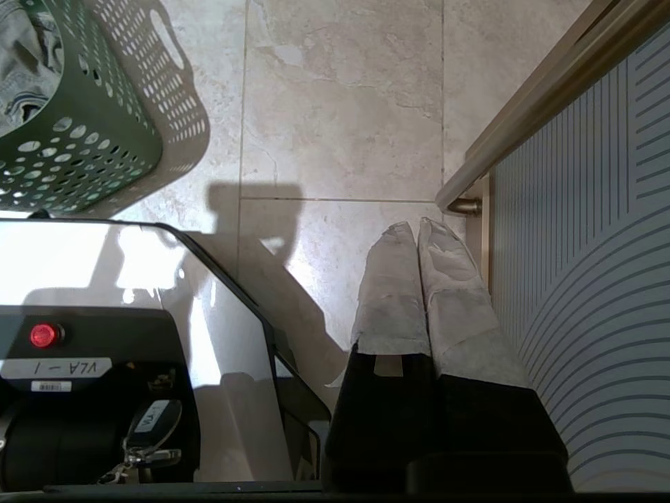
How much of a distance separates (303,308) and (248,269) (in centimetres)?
10.8

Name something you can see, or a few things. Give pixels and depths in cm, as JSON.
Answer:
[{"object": "striped panel", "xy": [663, 280], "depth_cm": 25.4}]

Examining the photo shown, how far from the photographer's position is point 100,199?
732 millimetres

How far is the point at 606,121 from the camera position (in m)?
0.32

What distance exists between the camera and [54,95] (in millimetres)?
433

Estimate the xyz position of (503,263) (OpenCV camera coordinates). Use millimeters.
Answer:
(214, 14, 554)

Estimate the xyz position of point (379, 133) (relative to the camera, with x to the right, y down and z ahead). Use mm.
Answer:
(72, -195, 733)

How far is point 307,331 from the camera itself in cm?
72.4

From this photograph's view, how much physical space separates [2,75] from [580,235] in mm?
824

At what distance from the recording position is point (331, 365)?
720 millimetres

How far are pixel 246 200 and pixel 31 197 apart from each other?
0.28 m

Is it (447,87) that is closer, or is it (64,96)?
(64,96)

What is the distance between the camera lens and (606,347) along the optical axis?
314 mm

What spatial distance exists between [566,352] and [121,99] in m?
0.58

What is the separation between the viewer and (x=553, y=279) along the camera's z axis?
0.41 meters

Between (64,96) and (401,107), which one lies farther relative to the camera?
(401,107)

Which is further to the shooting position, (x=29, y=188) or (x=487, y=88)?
(x=487, y=88)

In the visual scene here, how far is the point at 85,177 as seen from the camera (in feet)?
2.03
